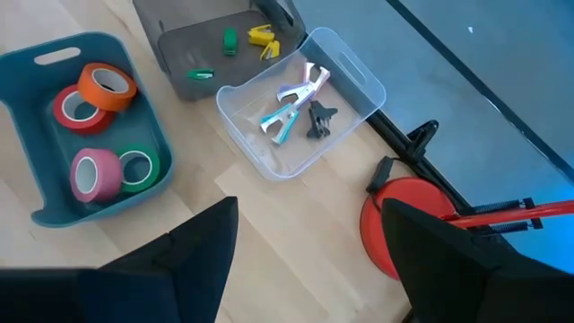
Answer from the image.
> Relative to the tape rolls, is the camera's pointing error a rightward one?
yes
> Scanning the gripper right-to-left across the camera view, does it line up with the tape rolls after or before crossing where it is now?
after
